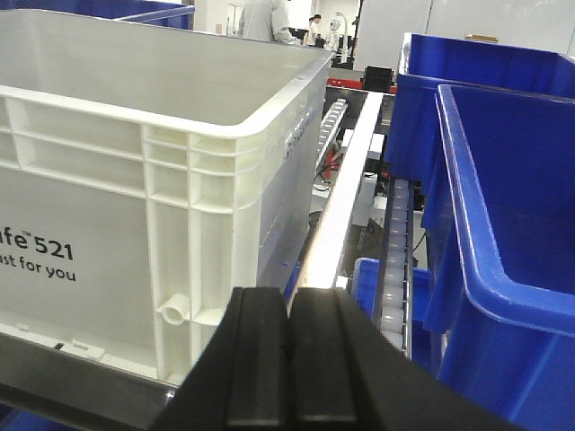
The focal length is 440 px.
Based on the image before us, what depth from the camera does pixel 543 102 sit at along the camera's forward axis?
23.47 inches

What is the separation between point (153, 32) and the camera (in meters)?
0.52

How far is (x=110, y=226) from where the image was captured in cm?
30.1

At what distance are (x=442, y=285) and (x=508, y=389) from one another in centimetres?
10.0

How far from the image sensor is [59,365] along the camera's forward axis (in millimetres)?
362

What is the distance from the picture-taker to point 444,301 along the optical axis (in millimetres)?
345

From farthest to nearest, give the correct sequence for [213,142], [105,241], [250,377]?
[105,241], [213,142], [250,377]

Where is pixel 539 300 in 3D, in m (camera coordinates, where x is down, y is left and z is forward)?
(0.047, -0.121, 0.214)

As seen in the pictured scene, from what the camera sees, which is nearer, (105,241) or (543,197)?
(105,241)

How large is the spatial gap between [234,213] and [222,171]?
0.03 m

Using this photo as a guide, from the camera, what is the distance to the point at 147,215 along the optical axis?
278 mm

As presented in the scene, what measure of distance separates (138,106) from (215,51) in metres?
0.13

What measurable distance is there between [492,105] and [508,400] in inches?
18.16

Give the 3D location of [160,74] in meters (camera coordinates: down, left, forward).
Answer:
(-0.153, 0.149, 0.533)

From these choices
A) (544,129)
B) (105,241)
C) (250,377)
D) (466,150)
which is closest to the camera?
(250,377)

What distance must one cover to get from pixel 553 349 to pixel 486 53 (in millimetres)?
909

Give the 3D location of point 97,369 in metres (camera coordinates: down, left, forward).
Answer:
(0.132, 0.148, 0.354)

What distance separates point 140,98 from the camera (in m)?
0.55

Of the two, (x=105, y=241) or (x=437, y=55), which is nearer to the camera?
(x=105, y=241)

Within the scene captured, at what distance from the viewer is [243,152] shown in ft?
0.83

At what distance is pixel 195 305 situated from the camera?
30.5 cm

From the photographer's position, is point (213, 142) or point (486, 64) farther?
point (486, 64)

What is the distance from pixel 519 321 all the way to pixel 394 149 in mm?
541
